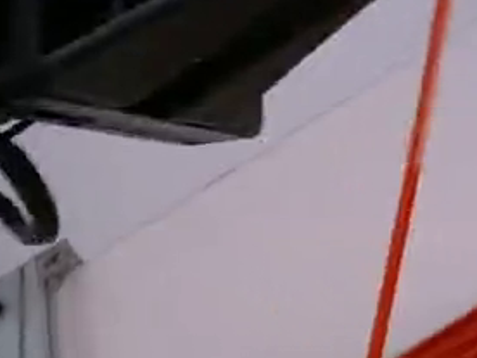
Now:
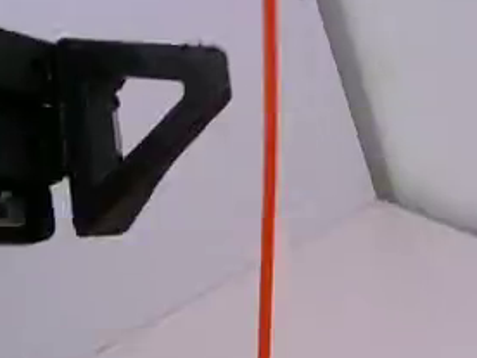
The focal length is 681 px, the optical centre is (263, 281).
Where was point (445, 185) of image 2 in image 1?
out of view
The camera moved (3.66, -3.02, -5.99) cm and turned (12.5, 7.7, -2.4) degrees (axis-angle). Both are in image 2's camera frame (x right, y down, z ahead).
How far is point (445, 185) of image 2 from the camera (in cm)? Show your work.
In image 1: out of view, so can't triangulate
Depth ≈ 84.9 cm
